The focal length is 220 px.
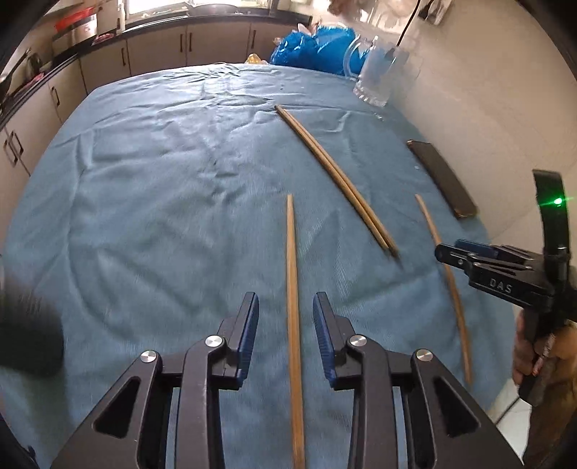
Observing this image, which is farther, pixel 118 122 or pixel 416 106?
pixel 416 106

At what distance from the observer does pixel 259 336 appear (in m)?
0.139

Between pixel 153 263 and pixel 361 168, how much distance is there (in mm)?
241

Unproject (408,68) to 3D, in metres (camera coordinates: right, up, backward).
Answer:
(0.355, 0.505, -0.424)

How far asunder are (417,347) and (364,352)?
0.132 meters

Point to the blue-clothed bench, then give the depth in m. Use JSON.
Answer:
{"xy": [144, 202], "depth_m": 0.168}

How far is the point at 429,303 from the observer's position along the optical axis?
17.7 cm

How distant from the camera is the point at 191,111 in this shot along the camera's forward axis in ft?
0.808

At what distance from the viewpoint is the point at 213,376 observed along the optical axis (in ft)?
0.205

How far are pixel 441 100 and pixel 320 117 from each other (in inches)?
15.31

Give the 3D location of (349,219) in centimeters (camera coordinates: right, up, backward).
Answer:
(6.1, 2.1, -20.5)

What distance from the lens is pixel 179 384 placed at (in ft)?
0.206

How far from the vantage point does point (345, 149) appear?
26.1cm

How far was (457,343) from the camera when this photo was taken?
0.522ft

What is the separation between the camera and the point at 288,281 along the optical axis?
162 mm

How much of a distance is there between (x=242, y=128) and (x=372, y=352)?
0.262m

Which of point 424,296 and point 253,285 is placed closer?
point 253,285

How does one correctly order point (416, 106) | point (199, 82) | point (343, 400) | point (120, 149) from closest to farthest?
point (343, 400) → point (120, 149) → point (199, 82) → point (416, 106)
